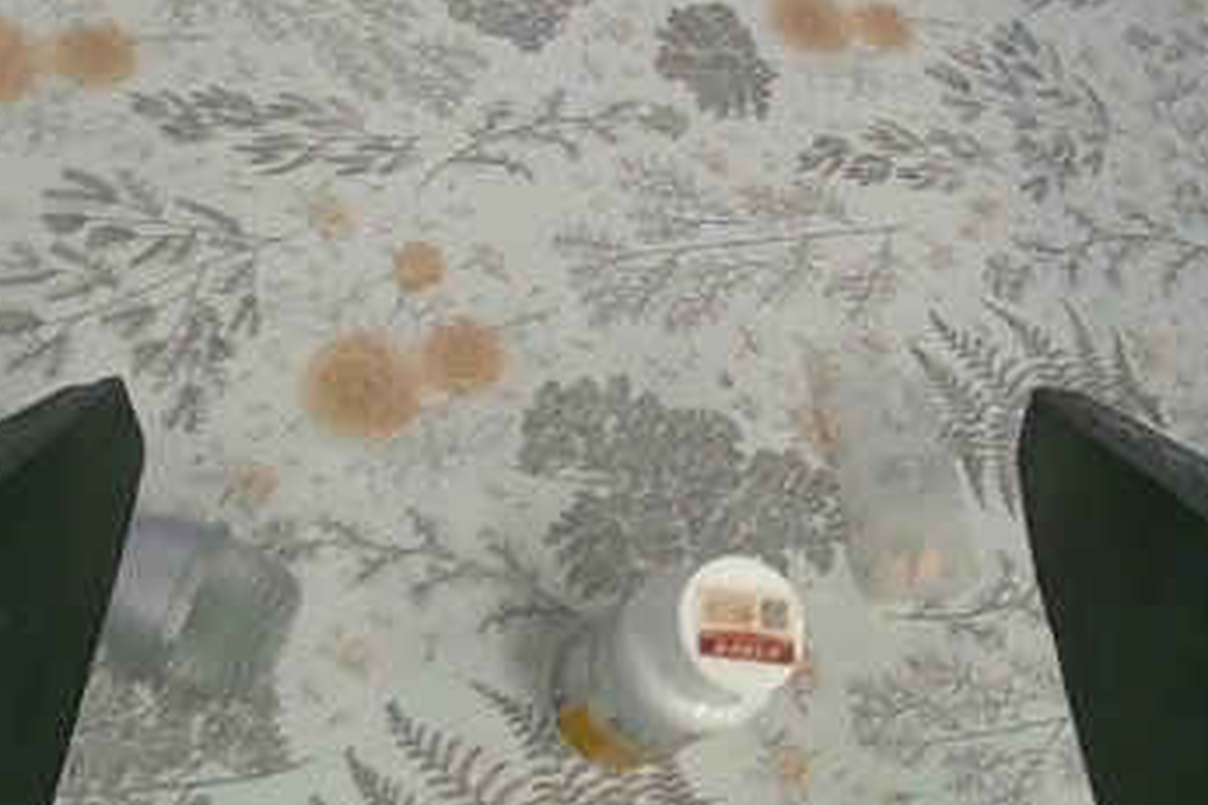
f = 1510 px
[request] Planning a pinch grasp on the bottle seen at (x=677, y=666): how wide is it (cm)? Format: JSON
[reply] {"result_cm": 4.7}
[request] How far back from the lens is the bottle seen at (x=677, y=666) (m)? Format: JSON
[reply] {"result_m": 0.423}
